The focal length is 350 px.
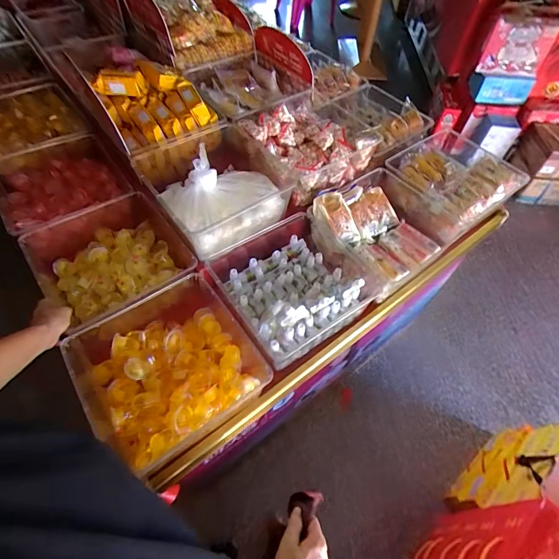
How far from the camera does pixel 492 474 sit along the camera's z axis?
112.7 cm

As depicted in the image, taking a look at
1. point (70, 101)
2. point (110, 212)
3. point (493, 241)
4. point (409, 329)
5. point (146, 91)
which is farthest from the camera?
point (493, 241)

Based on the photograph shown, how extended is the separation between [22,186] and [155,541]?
1.281 metres

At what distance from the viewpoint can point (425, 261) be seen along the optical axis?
0.940m

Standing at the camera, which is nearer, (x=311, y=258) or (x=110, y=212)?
(x=311, y=258)

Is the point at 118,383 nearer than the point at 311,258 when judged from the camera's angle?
Yes

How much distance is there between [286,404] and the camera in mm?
949

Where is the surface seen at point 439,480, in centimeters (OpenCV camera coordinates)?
(59.1, 74.4, 130.7)

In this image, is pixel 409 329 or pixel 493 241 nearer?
pixel 409 329

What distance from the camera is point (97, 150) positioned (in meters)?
1.178

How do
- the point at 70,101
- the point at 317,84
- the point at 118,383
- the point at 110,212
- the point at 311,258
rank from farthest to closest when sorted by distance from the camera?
the point at 317,84 → the point at 70,101 → the point at 110,212 → the point at 311,258 → the point at 118,383

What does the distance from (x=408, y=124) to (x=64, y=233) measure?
115.4 centimetres

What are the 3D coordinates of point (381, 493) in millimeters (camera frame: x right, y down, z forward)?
(368, 773, 1277)

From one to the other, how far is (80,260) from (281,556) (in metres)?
0.827

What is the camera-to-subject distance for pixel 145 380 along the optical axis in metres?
0.697

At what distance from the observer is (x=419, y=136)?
1.231 m

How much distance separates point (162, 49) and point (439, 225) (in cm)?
132.9

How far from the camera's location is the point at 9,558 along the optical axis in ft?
0.627

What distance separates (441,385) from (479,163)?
924 mm

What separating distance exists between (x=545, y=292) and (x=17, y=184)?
245.8cm

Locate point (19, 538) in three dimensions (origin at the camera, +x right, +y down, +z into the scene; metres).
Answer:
(-0.149, 0.148, 0.202)

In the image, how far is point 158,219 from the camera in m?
1.024

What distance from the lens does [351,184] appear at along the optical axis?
993mm
